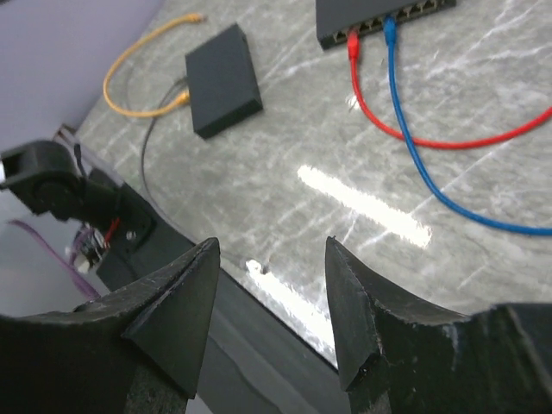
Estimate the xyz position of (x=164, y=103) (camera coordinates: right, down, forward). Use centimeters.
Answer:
(-19.6, -17.0, 56.2)

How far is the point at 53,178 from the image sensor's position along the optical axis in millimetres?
403

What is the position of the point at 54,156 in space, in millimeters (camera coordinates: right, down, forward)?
(-283, -60, 417)

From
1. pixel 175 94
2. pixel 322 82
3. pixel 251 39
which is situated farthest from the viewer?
pixel 175 94

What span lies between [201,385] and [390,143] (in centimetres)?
32.9

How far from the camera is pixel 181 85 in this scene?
1.822ft

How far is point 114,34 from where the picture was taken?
677mm

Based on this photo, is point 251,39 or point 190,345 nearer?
point 190,345

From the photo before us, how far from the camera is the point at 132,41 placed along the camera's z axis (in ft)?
2.318

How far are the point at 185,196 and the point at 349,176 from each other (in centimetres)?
23.3

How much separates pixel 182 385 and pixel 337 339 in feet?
0.163

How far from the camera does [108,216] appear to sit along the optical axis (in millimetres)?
490

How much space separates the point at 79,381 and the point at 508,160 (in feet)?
1.149

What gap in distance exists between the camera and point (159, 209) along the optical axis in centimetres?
48.5

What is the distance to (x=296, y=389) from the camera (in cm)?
31.9

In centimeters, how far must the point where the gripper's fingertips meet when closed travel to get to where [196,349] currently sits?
5.3

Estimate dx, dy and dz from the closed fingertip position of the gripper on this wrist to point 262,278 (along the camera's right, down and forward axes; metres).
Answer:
(-0.017, 0.062, 0.227)

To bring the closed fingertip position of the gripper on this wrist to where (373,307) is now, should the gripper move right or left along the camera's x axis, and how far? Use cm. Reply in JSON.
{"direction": "right", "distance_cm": 2.5}

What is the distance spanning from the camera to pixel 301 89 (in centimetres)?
43.9

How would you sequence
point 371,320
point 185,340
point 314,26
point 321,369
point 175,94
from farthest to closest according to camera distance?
point 175,94
point 314,26
point 321,369
point 185,340
point 371,320

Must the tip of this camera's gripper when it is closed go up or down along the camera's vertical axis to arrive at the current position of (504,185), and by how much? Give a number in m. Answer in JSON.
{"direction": "up", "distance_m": 0.036}

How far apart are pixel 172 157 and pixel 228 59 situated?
165 mm

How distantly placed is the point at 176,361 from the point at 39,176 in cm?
39.9

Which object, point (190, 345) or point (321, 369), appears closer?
point (190, 345)

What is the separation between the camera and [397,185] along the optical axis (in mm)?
342

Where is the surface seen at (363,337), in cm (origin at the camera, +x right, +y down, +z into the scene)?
(1.8, 2.9, 7.5)

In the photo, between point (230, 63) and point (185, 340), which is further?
point (230, 63)
